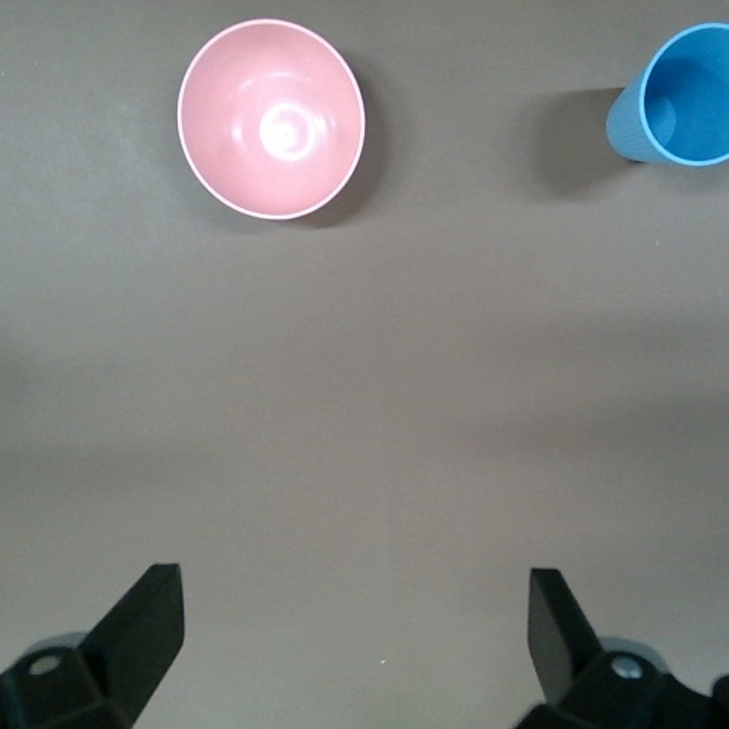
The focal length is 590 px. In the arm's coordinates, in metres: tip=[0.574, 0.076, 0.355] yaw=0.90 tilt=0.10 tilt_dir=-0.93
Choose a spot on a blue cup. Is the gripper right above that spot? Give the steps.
Blue cup: pixel (694, 107)
Going straight down, the gripper lands at: (393, 349)
Offset right in the picture ~ 0.231 m
Offset up in the picture ~ 0.192 m
Picture right, in the arm's axes = (cos(yaw), sin(yaw)) = (cos(0.90), sin(0.90)) = (0.622, 0.783)
Picture up, in the arm's axes = (-sin(yaw), cos(yaw)) = (-0.783, 0.622)
Move = offset right * picture right + offset up * picture up = 0.231 * (0.622, 0.783) + 0.192 * (-0.783, 0.622) = (-0.007, 0.300) m
Goal = tip + move = (0.574, 0.076) + (-0.007, 0.300) = (0.567, 0.376) m
Length of the move = sqrt((-0.007)**2 + 0.300**2) = 0.300 m
Lined up (within 0.02 m)? 0.300 >= 0.02, so no
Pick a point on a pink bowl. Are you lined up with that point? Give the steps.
Pink bowl: pixel (269, 107)
Going straight down, the gripper lands at: (393, 349)
Offset right in the picture ~ -0.096 m
Offset up in the picture ~ 0.198 m
Picture right, in the arm's axes = (cos(yaw), sin(yaw)) = (cos(0.90), sin(0.90)) = (0.622, 0.783)
Picture up, in the arm's axes = (-sin(yaw), cos(yaw)) = (-0.783, 0.622)
Move = offset right * picture right + offset up * picture up = -0.096 * (0.622, 0.783) + 0.198 * (-0.783, 0.622) = (-0.215, 0.048) m
Goal = tip + move = (0.574, 0.076) + (-0.215, 0.048) = (0.359, 0.124) m
Length of the move = sqrt((-0.215)**2 + 0.048**2) = 0.220 m
Lined up (within 0.02 m)? 0.220 >= 0.02, so no
